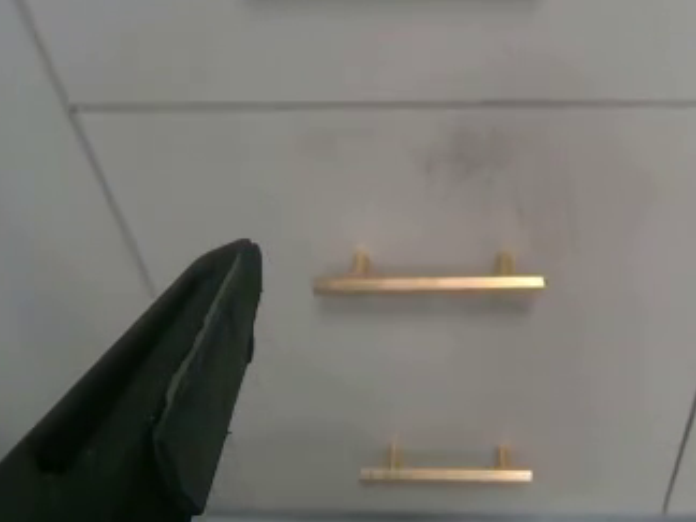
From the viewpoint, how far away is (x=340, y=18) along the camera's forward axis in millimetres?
382

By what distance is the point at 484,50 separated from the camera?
381 mm

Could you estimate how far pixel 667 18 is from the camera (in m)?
0.350

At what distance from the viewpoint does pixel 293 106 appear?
42.6 cm

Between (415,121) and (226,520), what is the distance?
2.004 feet

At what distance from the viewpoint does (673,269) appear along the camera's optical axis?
473 mm

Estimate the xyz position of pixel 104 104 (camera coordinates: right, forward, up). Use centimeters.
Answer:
(-14.0, 44.7, 9.2)

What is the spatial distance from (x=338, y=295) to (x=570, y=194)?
0.192 meters

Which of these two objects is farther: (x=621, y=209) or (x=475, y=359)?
(x=475, y=359)

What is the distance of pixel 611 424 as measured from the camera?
2.033ft

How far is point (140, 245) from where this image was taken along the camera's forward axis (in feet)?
1.744

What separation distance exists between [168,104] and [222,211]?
84 mm

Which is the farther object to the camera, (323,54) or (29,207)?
(29,207)

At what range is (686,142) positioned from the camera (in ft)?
1.312

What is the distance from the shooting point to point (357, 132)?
43.2 centimetres

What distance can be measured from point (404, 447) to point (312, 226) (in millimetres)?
296

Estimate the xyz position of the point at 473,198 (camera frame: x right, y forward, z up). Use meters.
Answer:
(0.083, 0.456, 0.041)

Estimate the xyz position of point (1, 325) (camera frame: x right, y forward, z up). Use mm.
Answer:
(-276, 628, -53)

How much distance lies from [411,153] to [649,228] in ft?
0.560

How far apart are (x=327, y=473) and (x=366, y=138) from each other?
0.436 metres
